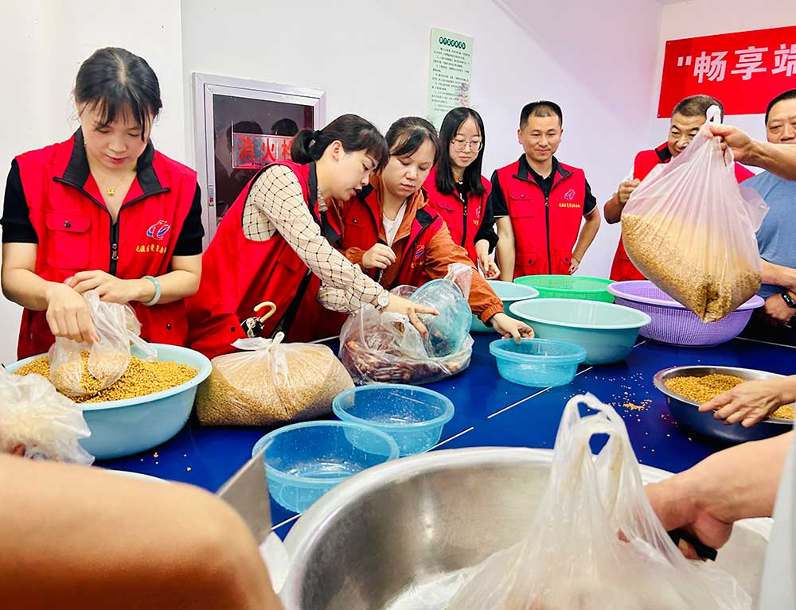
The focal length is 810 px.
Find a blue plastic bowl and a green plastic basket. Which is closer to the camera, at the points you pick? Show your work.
Blue plastic bowl: pixel (142, 410), depth: about 152.5 cm
Green plastic basket: pixel (569, 287), depth: about 285.4 cm
Compare the depths: 152.5 < 285.4
Closer: blue plastic bowl
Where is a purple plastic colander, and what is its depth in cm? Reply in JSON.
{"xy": [680, 316], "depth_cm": 231.4}
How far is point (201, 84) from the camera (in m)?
3.053
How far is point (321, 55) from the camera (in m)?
3.456
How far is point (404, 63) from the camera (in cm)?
384.5
